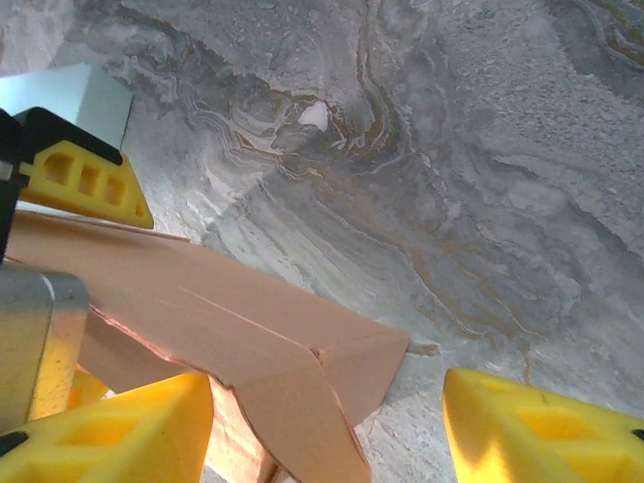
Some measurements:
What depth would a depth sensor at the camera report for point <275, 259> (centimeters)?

23.5 cm.

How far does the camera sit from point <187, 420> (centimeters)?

8.0 cm.

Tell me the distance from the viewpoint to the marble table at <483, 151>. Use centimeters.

20.0 cm.

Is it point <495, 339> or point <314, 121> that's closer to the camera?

Point <495, 339>.

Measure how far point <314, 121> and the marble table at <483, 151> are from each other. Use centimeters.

10.2 cm.

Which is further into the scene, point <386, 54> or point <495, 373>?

Point <386, 54>.

